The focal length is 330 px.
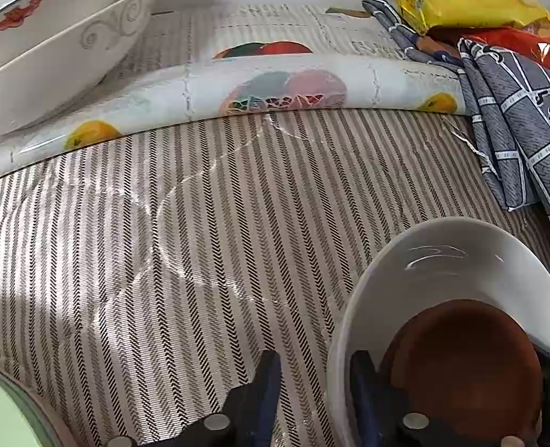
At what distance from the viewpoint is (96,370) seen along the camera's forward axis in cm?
12.8

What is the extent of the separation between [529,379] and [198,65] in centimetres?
25.1

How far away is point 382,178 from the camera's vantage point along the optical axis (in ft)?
0.64

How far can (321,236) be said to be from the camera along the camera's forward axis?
0.563ft

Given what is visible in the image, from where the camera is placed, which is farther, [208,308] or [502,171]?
[502,171]

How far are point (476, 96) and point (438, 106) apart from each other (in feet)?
0.11

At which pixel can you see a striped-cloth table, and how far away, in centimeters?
(213, 227), 16.7 centimeters

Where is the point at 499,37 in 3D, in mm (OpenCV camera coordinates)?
(224, -214, 244)

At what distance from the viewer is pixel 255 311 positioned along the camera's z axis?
15.0 centimetres

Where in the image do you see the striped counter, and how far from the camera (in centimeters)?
[160, 239], 16.1 centimeters

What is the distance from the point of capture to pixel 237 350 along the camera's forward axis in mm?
140

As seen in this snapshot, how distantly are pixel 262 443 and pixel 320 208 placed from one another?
13.1 centimetres

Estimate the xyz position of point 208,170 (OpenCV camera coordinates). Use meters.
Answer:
(-0.038, -0.031, 0.183)

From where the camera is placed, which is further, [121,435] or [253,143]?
[253,143]

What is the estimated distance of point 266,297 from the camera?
6.06 inches

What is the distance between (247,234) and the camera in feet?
0.55

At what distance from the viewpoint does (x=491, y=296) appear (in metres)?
0.12

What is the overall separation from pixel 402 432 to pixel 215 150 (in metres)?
0.17

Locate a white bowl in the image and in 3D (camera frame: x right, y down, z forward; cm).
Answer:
(452, 270), at (7.7, 1.9, 12.6)

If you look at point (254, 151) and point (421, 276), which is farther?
point (254, 151)
